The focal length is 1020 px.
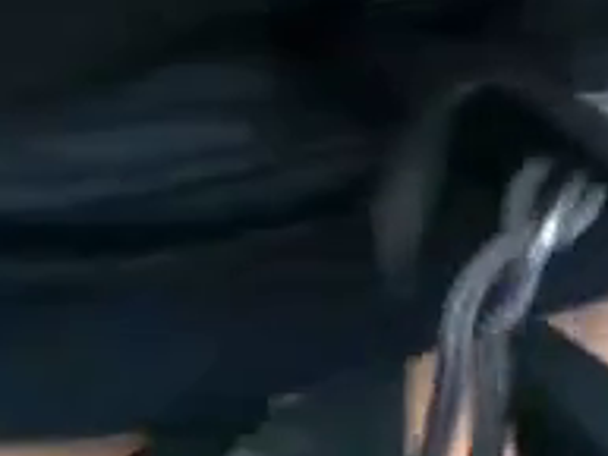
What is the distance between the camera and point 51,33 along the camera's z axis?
10.7 cm

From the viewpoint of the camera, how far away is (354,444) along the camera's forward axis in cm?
7.5

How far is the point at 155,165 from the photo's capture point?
0.12 m

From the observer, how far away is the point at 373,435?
3.02 inches

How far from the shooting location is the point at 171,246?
0.409ft

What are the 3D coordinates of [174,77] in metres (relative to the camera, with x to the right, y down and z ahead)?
(-0.014, -0.017, 0.116)

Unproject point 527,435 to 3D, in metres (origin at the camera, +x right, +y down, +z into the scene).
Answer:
(0.021, 0.019, 0.093)

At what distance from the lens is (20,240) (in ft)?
0.41

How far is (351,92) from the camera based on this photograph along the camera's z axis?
4.49 inches

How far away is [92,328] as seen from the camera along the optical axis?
0.420 feet

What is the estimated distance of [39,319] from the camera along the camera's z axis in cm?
12.8

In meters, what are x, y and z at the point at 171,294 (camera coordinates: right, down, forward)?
(-0.016, 0.008, 0.125)
